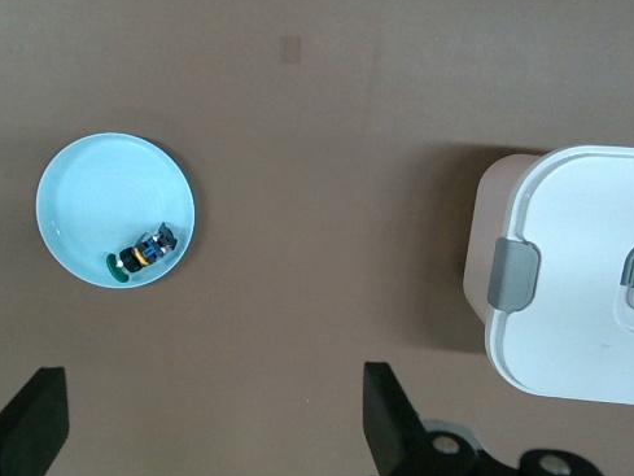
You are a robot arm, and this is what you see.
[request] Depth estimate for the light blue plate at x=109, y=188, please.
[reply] About 23.3 inches.
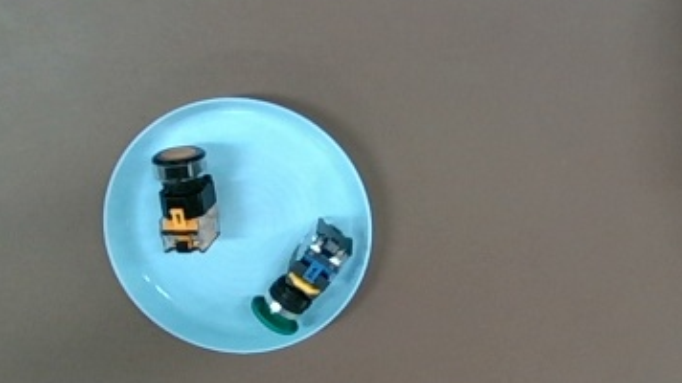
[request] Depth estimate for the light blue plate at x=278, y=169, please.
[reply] About 20.6 inches.
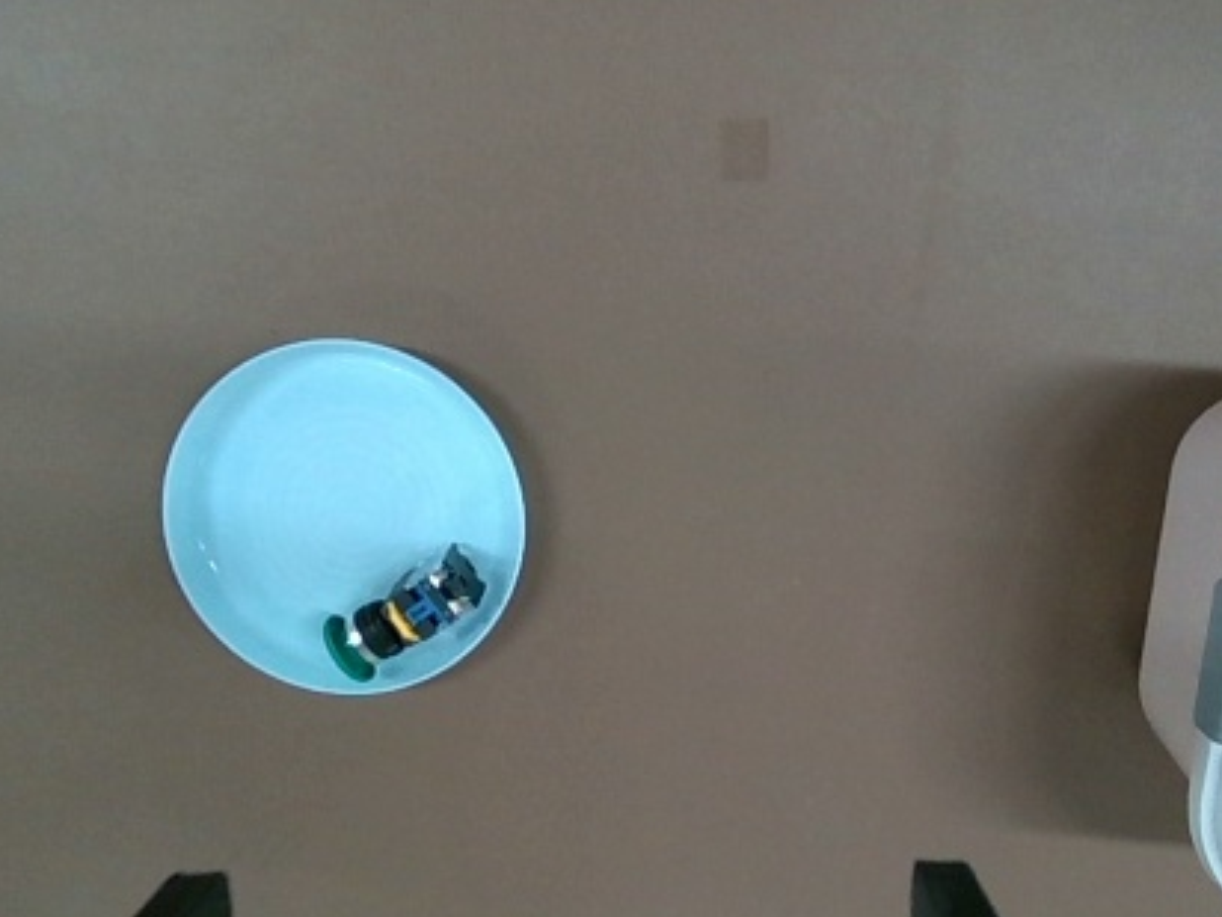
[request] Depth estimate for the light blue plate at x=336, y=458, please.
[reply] About 23.3 inches.
